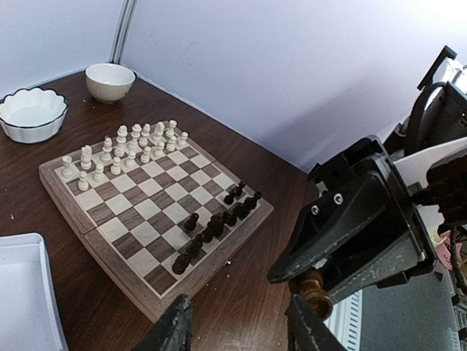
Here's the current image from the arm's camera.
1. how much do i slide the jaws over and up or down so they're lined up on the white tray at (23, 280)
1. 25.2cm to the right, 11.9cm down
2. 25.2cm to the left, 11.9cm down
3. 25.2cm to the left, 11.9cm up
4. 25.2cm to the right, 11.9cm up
2
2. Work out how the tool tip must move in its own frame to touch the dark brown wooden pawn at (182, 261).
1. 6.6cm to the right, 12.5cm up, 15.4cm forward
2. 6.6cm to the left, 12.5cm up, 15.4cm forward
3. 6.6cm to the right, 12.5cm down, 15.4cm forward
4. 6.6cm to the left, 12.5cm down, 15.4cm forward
4
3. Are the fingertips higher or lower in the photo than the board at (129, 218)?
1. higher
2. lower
2
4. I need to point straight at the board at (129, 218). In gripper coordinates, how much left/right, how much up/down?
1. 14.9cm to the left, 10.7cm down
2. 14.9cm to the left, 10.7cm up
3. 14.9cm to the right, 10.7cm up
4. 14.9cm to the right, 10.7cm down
1
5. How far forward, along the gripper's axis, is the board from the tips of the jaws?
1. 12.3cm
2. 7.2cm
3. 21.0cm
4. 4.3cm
3
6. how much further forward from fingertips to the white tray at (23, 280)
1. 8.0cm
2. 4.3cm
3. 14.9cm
1
